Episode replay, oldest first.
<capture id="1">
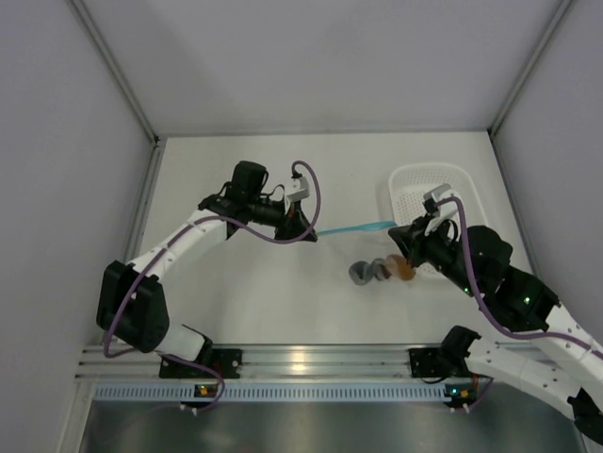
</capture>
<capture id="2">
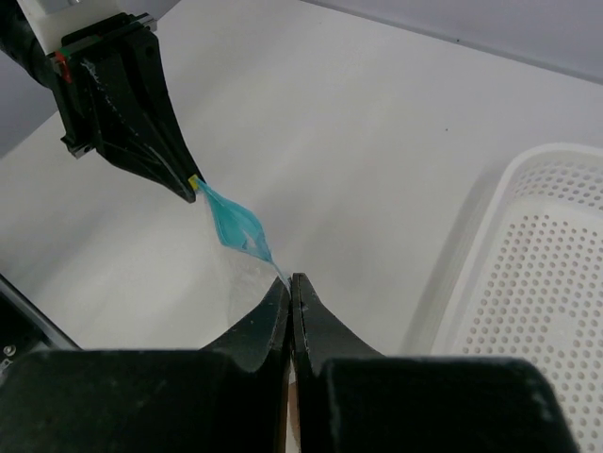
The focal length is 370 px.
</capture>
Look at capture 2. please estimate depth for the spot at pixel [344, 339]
About 0.083 meters

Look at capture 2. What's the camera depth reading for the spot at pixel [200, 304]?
About 0.463 meters

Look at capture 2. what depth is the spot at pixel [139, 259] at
About 0.505 meters

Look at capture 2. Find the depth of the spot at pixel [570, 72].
About 0.560 meters

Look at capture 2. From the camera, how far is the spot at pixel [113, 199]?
About 0.560 meters

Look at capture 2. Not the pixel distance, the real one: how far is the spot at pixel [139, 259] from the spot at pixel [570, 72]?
About 0.697 meters

